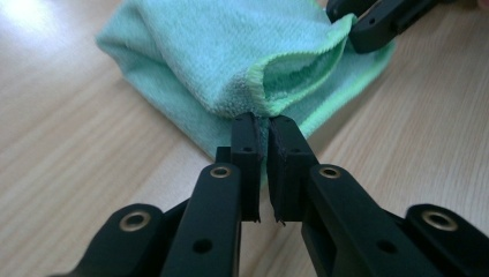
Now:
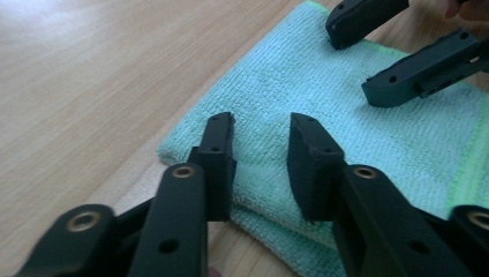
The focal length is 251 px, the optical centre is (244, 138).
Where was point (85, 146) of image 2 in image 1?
[59, 80]
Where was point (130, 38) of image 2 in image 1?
[101, 13]
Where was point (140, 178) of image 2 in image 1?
[96, 97]
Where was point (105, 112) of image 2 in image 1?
[76, 59]
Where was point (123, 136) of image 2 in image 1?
[88, 73]
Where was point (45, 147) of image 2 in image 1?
[31, 82]
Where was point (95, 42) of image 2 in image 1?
[74, 17]
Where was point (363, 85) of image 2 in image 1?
moved
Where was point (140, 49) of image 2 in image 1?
[107, 19]
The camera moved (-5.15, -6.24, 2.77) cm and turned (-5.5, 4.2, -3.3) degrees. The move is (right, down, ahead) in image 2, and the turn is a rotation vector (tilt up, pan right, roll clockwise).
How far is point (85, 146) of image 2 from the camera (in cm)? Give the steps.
In image 1: (59, 80)
Lens distortion: small
With the camera's turn undone = (59, 80) rotated by (5.5, -4.2, 3.3) degrees = (27, 37)
Parallax in y = 37 - 146 = -109 px
Pixels from centre = 37 - 138 = -101 px
Depth = (focal length × move down - pixels from centre × move ahead) / parallax = (251 × (-6.24) - (-101) × 2.77) / (-109) = (-1566.24 - (-279.77)) / (-109) = -1286.47 / (-109) = 11.8 cm
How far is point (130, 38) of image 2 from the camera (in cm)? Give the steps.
In image 1: (101, 13)
Lens distortion: small
With the camera's turn undone = (101, 13) rotated by (5.5, -4.2, 3.3) degrees = (75, -35)
Parallax in y = -35 - 38 = -73 px
Pixels from centre = -35 - 138 = -173 px
Depth = (focal length × move down - pixels from centre × move ahead) / parallax = (251 × (-6.24) - (-173) × 2.77) / (-73) = (-1566.24 - (-479.21)) / (-73) = -1087.03 / (-73) = 14.9 cm
